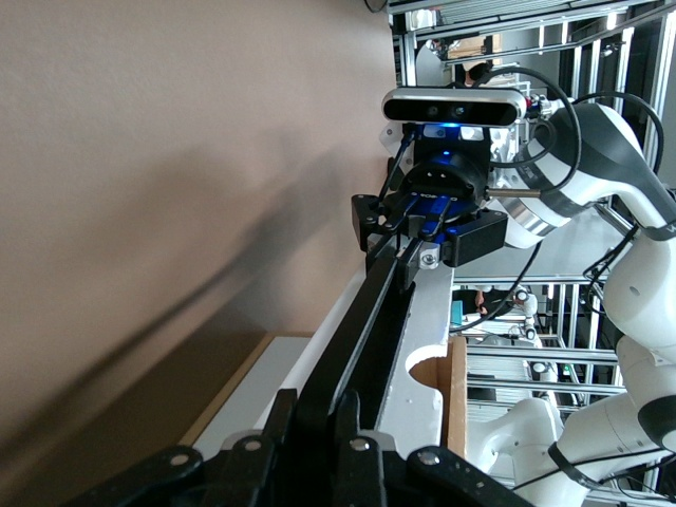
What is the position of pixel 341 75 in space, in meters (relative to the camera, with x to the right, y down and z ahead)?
(0.000, -0.330, 0.737)

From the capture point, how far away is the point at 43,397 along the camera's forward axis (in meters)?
0.21

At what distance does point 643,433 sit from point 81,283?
2.741 ft

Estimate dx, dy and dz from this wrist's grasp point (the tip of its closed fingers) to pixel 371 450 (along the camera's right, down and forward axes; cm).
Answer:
(1.9, -0.8, -5.0)

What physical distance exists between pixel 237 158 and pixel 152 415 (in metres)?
0.24

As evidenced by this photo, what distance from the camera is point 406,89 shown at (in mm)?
336

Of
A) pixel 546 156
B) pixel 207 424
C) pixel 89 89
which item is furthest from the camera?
pixel 546 156

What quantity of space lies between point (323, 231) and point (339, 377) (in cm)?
48.2

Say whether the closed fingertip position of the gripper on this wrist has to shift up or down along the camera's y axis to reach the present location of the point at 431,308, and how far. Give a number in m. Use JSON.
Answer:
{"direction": "up", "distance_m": 0.029}

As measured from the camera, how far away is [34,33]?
21.3cm

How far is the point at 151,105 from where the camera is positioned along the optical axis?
0.955ft

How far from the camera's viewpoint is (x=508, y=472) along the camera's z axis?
873 millimetres

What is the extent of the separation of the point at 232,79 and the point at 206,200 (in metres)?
0.13

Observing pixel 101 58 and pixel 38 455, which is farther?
pixel 101 58

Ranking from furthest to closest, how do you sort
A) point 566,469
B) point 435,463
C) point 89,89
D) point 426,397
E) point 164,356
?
point 566,469
point 164,356
point 89,89
point 426,397
point 435,463

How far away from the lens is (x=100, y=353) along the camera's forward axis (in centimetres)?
24.9

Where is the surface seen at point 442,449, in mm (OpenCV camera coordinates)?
(28, 53, 112)

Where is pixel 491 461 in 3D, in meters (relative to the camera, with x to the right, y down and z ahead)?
(0.310, 0.418, 0.837)

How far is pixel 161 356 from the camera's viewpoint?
298 millimetres

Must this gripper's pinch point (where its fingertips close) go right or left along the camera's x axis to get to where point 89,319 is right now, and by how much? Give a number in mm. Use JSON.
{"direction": "left", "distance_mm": 139}

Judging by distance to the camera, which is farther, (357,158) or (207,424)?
(357,158)

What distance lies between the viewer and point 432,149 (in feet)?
1.16

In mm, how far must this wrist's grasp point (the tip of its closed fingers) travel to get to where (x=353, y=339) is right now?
35

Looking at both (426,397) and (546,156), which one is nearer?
(426,397)

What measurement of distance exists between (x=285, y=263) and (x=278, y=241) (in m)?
0.03

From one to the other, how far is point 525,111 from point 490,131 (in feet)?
0.10

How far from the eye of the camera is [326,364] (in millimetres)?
166
